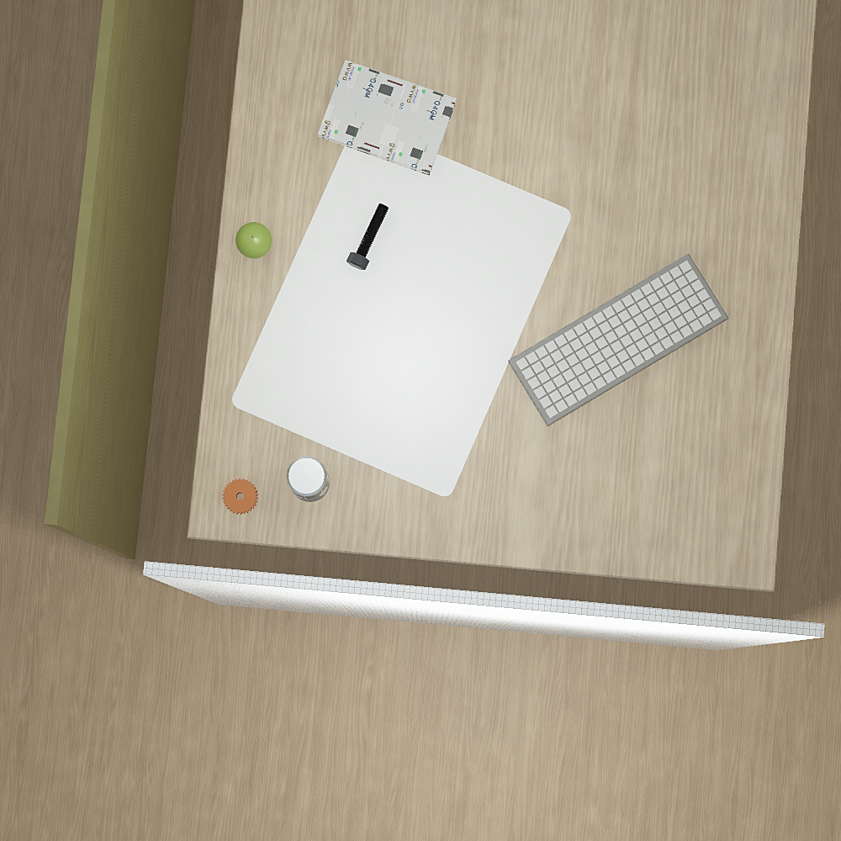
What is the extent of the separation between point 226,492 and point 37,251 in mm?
1070

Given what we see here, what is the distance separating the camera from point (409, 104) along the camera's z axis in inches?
148.55

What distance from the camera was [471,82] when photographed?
3.798 m

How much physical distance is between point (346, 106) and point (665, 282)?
62.1 centimetres

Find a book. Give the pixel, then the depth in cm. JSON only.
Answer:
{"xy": [387, 117], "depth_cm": 377.1}

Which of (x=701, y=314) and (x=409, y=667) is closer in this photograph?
(x=701, y=314)

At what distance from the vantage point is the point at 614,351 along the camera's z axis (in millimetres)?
3723

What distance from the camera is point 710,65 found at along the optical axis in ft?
12.471

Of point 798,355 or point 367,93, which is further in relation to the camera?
point 798,355

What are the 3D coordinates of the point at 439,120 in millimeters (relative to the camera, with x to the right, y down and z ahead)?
(32, -512, 3770)

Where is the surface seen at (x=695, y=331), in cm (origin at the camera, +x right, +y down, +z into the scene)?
(46.5, -15.0, 372.9)

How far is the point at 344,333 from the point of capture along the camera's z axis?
3744mm

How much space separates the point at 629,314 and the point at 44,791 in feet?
5.217

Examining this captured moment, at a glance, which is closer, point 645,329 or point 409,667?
point 645,329

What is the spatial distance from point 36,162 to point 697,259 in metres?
1.522

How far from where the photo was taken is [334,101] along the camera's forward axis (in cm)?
377.4

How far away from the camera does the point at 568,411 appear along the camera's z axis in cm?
371.4

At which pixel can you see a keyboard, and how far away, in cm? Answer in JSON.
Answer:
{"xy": [617, 340], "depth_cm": 372.8}

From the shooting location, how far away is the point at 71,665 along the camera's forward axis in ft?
14.575
